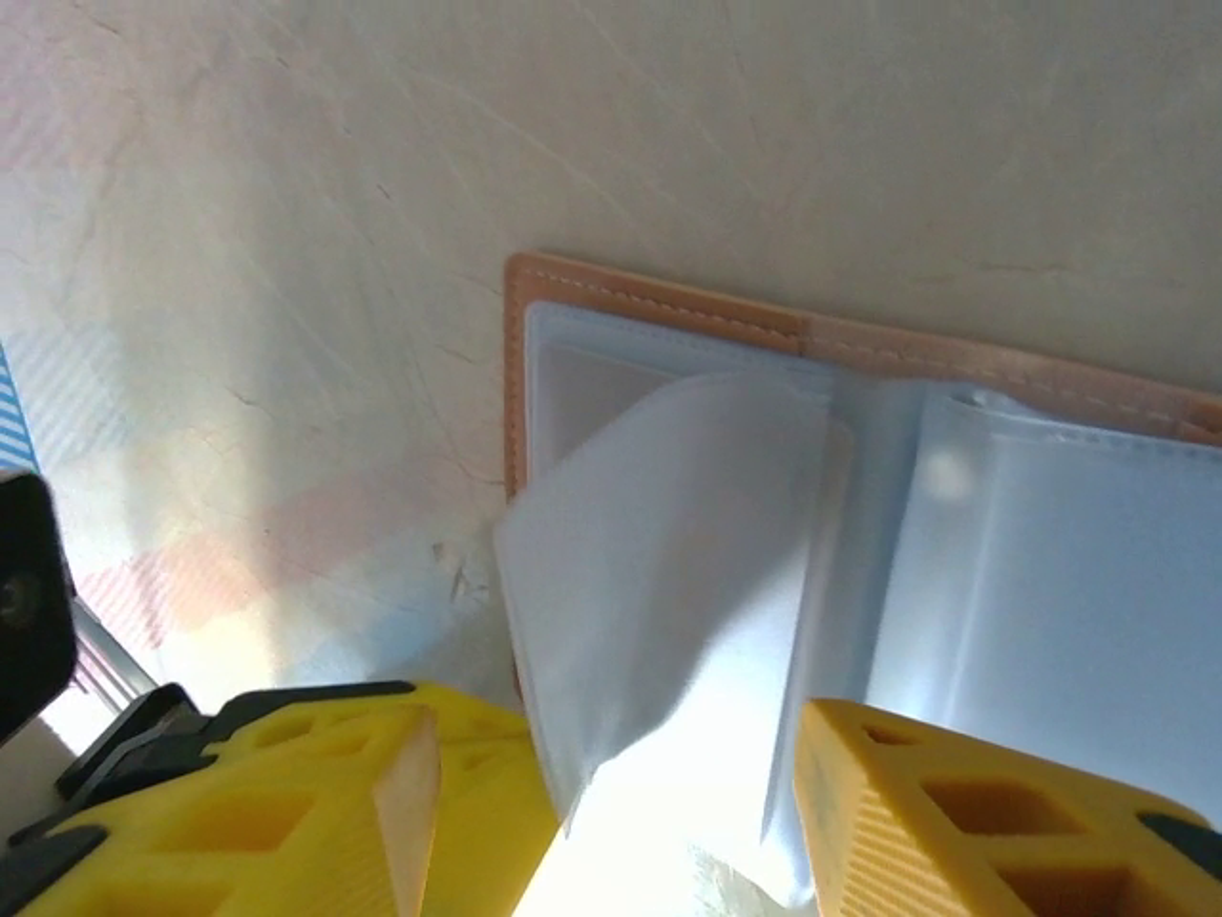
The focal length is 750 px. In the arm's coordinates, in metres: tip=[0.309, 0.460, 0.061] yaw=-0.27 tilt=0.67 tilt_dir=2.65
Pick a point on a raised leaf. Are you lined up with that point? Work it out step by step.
Raised leaf: at (669, 575)
Where the gripper would land if lowered straight down: (756, 617)
Error right in the image ≈ -0.017 m
Error up in the image ≈ 0.002 m
Image right, in the arm's axes = (cos(yaw), sin(yaw)) = (cos(-0.27), sin(-0.27)) = (0.964, -0.267)
Image up, in the arm's axes = (-sin(yaw), cos(yaw)) = (0.267, 0.964)
Move = error right × image right + error up × image up = -0.017 × (0.964, -0.267) + 0.002 × (0.267, 0.964) = (-0.016, 0.006) m
Target = tip + move = (0.309, 0.460) + (-0.016, 0.006) = (0.293, 0.466) m
Length of the move = √((-0.016)² + 0.006²) = 0.017 m
Lined up (within 0.02 m)? 0.017 < 0.02, so yes
